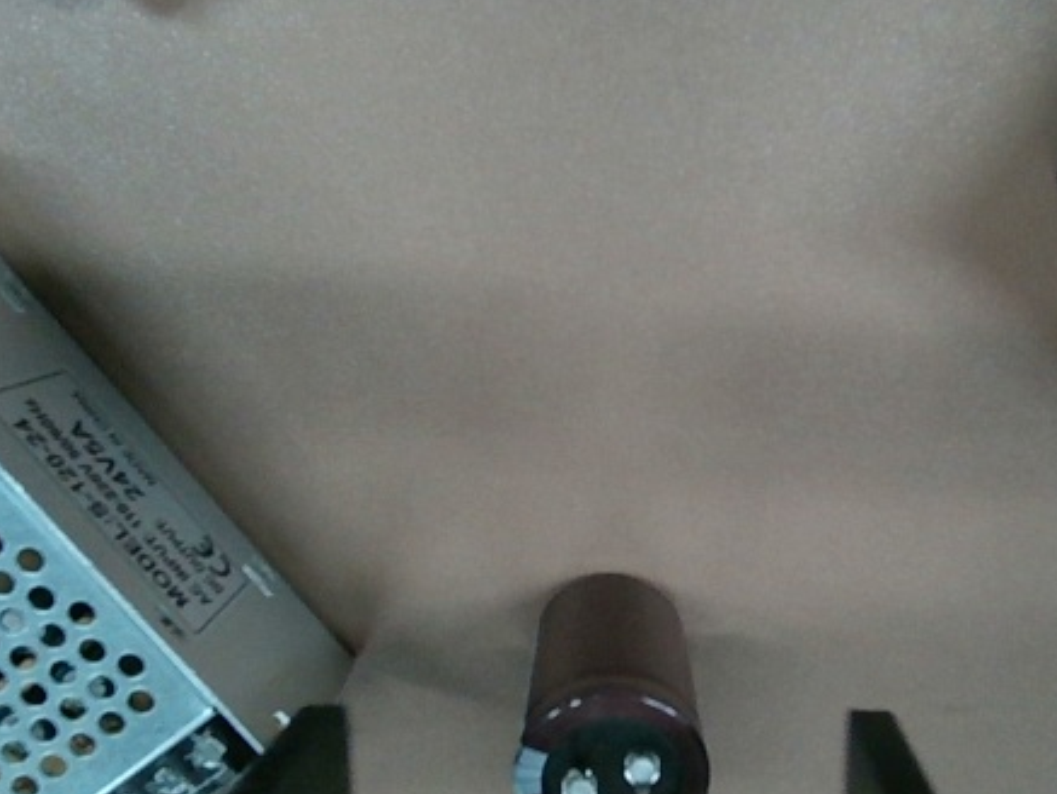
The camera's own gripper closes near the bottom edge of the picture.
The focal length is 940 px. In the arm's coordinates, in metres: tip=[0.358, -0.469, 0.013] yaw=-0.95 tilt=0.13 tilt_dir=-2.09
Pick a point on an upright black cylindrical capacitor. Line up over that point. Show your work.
Upright black cylindrical capacitor: at (613, 725)
Going straight down, the gripper lands at: (597, 771)
Offset right in the picture ≈ 0.003 m
Offset up in the picture ≈ 0.021 m
Picture right, in the arm's axes = (cos(yaw), sin(yaw)) = (cos(-0.95), sin(-0.95)) = (0.582, -0.813)
Picture up, in the arm's axes = (-sin(yaw), cos(yaw)) = (0.813, 0.582)
Move = offset right × picture right + offset up × picture up = 0.003 × (0.582, -0.813) + 0.021 × (0.813, 0.582) = (0.019, 0.010) m
Goal = tip + move = (0.358, -0.469) + (0.019, 0.010) = (0.377, -0.459) m
Length of the move = √(0.019² + 0.010²) = 0.021 m
Lined up before the move (within 0.02 m)? 0.021 ≥ 0.02, so no
